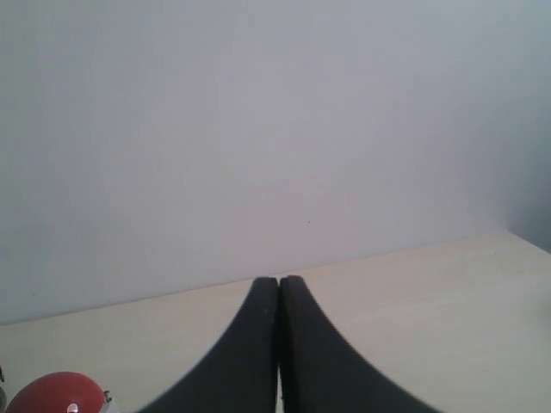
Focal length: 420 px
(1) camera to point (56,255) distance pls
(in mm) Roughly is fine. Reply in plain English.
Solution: Point (56,255) lies at roughly 656 millimeters from the camera.
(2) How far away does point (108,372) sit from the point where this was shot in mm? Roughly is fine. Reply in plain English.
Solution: The distance from the camera to point (108,372) comes out to 521 millimeters.
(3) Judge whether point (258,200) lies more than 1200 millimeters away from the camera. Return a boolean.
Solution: false
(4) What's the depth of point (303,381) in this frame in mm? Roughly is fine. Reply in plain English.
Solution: As far as I can tell, point (303,381) is 69 millimeters from the camera.
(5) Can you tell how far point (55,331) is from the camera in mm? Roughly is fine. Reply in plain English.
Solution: Point (55,331) sits 640 millimeters from the camera.
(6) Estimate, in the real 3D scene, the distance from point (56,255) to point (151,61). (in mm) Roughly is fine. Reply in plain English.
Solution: Measured point to point, point (56,255) and point (151,61) are 332 millimeters apart.
